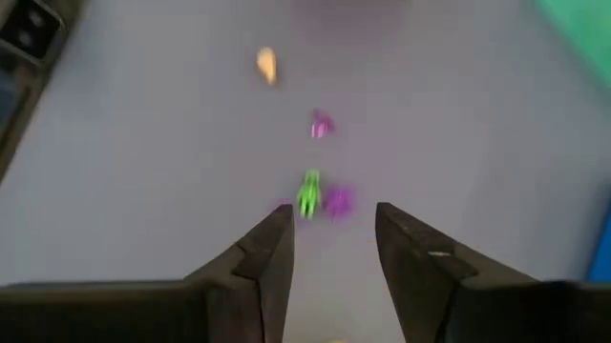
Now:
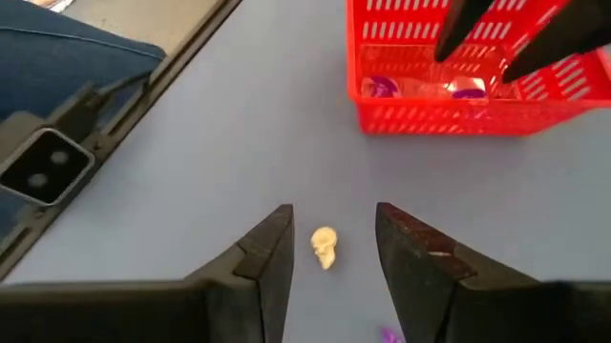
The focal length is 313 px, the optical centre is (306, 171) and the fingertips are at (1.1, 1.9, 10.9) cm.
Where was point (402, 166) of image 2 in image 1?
out of view
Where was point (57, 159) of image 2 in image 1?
[35, 20]
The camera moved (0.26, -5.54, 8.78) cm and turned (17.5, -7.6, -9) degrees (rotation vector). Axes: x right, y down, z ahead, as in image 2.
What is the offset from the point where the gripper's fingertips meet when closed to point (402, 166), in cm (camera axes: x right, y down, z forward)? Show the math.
In image 1: out of view, so can't triangulate
Estimated depth ≈ 22.2 cm
Right of the camera = (x − centre x) × depth / focal length = (402 − 306) × 22.2 / 313 = 6.8 cm
Down from the camera = (y − centre y) × depth / focal length = (166 − 171) × 22.2 / 313 = -0.4 cm
Offset = (right, down, depth) − fingertips = (6.8, -0.4, 22.2) − (1.1, 1.9, 10.9) = (5.7, -2.3, 11.3) cm
Between the fingers? no
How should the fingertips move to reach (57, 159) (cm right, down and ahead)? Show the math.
In image 1: (35, 20)
Lens distortion: small
Without the rotation = (35, 20) rotated by (-17.5, 7.6, 9) degrees = (137, 104)
Parallax in x = 137 − 57 = 80 px
Pixels from centre = 137 − 306 = -169 px
Depth = (focal length × move right − pixels from centre × move ahead) / parallax = (313 × 0.26 − (-169) × 8.78) / 80 = (81.38 − (-1483.82)) / 80 = 1565.2 / 80 = 19.6 cm
Right of the camera ≈ -15.8 cm
Down from the camera ≈ -0.7 cm
Offset = (right, down, depth) − fingertips = (-15.8, -0.7, 19.6) − (1.1, 1.9, 10.9) = (-16.9, -2.6, 8.7) cm
Between the fingers? no
